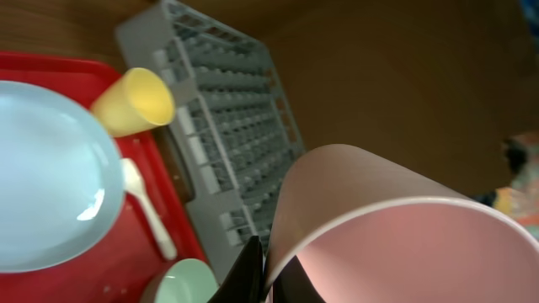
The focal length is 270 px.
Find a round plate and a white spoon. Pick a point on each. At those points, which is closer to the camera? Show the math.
Round plate: pixel (61, 172), depth ≈ 29.7 cm
White spoon: pixel (136, 188), depth ≈ 36.7 cm
Compare the depths: 29.7 < 36.7
Closer to the camera: round plate
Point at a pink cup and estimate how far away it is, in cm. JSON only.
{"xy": [393, 241], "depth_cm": 12.2}
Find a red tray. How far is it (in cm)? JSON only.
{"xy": [107, 274], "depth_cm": 30.9}
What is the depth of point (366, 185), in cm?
7.6
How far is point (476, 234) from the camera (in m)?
0.095
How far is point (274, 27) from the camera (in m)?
0.962
